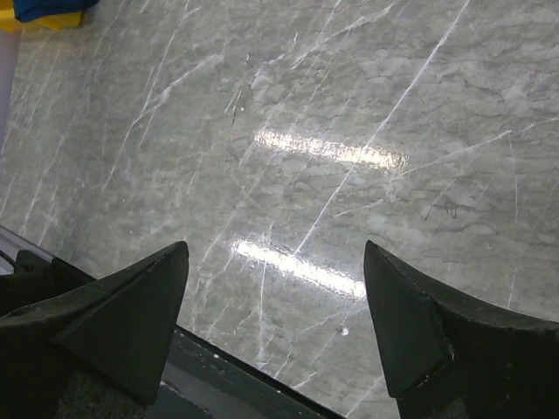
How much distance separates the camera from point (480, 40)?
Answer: 26.4 cm
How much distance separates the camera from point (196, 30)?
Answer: 40.4 cm
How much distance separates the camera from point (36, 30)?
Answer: 57.6 cm
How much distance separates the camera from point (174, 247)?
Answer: 13.6 cm
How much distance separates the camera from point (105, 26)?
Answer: 48.7 cm
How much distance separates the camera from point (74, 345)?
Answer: 7.1 cm
